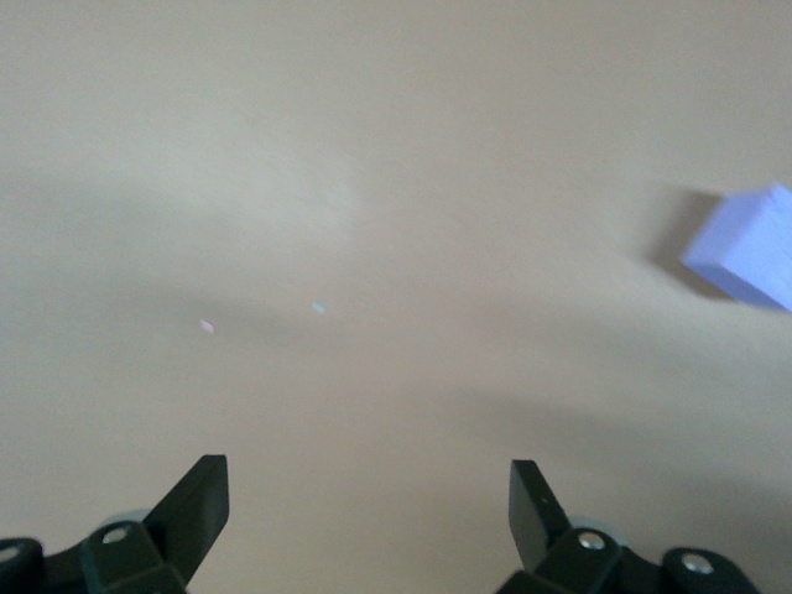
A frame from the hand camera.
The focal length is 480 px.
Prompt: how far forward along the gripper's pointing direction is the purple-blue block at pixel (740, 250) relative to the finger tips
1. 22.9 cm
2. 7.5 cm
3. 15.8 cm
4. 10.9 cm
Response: 3

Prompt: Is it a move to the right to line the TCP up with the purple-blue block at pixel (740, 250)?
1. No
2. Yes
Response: 2

